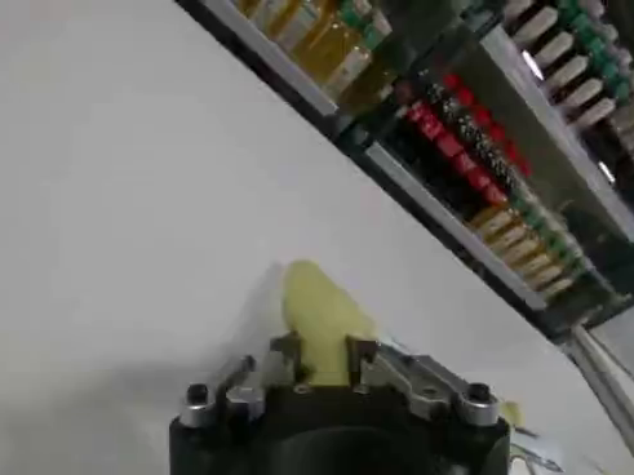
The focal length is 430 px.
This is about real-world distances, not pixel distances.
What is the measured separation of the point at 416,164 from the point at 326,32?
41.2 centimetres

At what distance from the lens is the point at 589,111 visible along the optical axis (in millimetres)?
1109

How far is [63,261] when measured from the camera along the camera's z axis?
0.157 meters

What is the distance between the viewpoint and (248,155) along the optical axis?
334 millimetres

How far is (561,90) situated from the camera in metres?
1.087

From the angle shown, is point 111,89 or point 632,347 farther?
point 632,347

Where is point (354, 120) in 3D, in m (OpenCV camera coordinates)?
(0.082, -0.259, 0.953)

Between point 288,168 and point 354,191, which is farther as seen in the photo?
point 354,191

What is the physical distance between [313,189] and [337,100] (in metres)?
0.681

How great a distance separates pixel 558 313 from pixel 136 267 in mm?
1517

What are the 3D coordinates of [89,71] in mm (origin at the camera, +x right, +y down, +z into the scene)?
(-134, -98, 245)

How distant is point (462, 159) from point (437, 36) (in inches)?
14.55

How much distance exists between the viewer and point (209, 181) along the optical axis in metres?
0.269

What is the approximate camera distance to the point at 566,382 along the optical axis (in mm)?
694

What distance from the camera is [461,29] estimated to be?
0.847 m

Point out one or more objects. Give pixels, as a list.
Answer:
- T-shirt (323, 316)

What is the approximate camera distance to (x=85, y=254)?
166 millimetres

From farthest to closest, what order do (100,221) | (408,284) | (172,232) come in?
1. (408,284)
2. (172,232)
3. (100,221)
